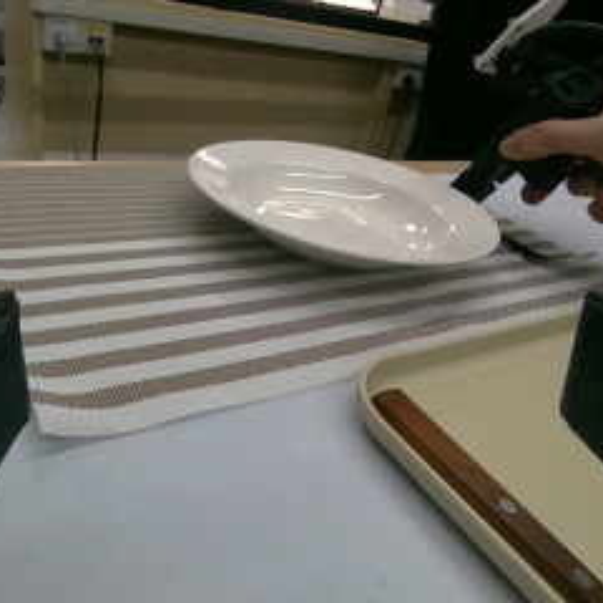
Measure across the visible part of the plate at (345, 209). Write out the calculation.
Physical size: about 19.9 cm
Opposite edges: (186, 166), (492, 248)
Apparent size = sqrt((492 - 186)^2 + (248 - 166)^2) = 317 px
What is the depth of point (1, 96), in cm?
325.1
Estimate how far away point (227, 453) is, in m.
0.197
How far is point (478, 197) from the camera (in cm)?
44.3
